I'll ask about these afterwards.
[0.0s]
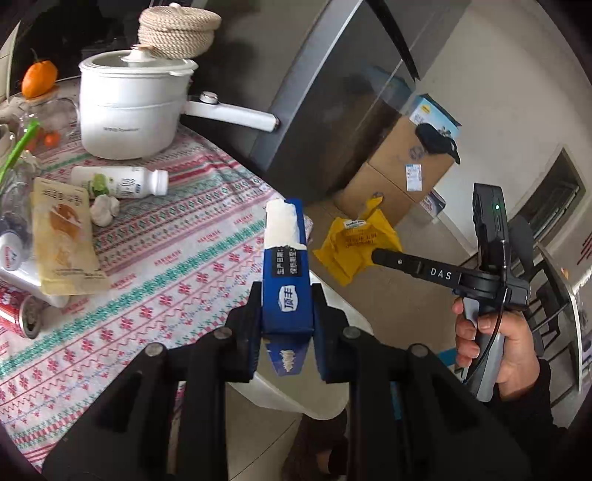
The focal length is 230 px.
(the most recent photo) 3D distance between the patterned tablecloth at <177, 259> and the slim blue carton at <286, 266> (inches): 8
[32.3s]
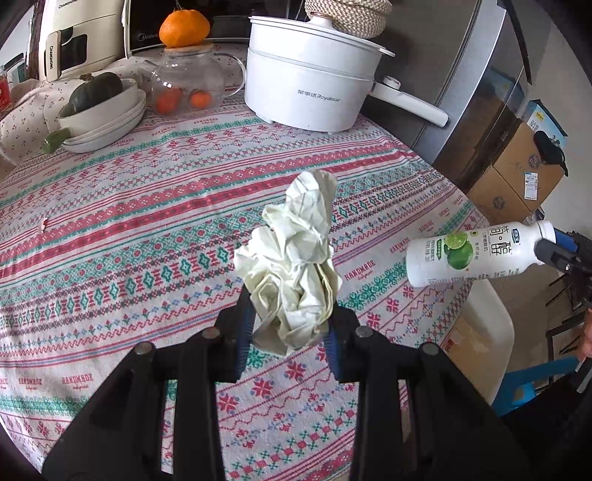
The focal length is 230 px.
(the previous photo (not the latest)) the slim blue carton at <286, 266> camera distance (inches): 4
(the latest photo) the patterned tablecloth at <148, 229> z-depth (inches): 8
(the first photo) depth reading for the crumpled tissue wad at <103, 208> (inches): 9
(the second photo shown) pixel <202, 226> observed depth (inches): 8
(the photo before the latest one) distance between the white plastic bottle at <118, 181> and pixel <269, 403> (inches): 18
